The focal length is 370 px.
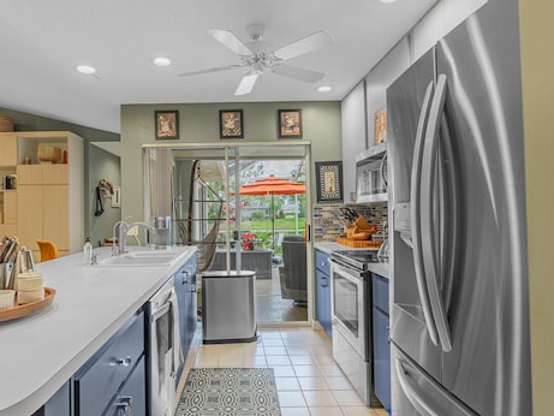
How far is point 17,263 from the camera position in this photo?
1216mm

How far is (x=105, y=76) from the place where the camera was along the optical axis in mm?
3297

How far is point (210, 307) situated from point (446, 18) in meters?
2.94

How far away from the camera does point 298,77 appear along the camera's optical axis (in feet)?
9.35

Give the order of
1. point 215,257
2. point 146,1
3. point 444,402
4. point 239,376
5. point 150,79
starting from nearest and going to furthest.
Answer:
point 444,402 → point 146,1 → point 239,376 → point 150,79 → point 215,257

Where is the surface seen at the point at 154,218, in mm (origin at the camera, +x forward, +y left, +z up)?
(3832, 1300, -107)

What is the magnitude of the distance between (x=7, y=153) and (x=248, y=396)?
4.45 m

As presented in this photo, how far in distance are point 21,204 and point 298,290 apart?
380 centimetres

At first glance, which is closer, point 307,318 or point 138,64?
point 138,64

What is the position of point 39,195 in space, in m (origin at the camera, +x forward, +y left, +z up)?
(4.67, 3.18, 0.17)

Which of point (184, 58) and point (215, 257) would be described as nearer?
point (184, 58)

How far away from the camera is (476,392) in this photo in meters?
0.97

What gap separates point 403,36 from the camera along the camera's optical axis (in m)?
2.80

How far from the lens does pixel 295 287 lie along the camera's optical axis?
4574 millimetres

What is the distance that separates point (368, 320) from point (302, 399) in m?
0.71

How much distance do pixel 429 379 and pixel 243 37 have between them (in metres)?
2.44

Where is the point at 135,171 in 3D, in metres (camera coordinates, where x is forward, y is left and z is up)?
(4.13, 1.63, 0.42)

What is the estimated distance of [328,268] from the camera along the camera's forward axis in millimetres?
3554

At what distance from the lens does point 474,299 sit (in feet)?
3.18

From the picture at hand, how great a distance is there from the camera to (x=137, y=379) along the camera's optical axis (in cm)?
144

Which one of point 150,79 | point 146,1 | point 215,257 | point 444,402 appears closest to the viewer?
point 444,402

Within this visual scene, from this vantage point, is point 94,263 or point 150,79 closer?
point 94,263

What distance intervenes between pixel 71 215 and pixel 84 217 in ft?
1.39
